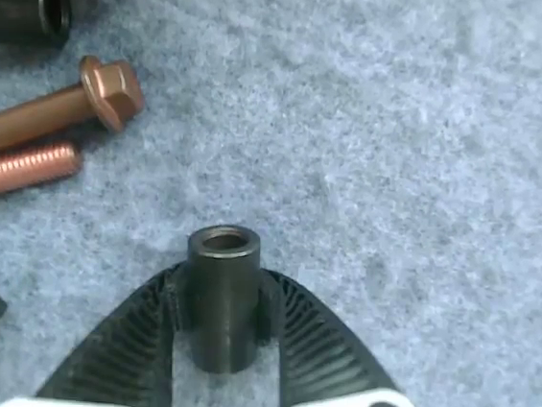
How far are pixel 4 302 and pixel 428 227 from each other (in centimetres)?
13.0

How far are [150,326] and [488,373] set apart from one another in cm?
10.5

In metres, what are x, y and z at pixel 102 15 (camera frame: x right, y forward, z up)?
(-0.052, 0.133, 0.058)

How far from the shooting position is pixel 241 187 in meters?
0.133

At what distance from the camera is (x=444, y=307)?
0.137 m

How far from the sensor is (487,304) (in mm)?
139

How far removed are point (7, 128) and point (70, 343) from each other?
6.6 centimetres

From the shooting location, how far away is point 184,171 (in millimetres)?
135

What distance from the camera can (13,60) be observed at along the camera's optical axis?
5.16 inches

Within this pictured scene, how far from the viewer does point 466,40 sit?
5.38 inches

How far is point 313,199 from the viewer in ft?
0.442

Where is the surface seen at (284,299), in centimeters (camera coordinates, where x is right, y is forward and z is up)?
(0.3, 11.0, -2.4)

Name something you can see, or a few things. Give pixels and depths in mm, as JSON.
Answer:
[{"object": "black sleeve", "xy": [222, 299], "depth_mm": 108}]

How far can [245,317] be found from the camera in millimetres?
112

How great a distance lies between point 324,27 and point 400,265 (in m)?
0.078
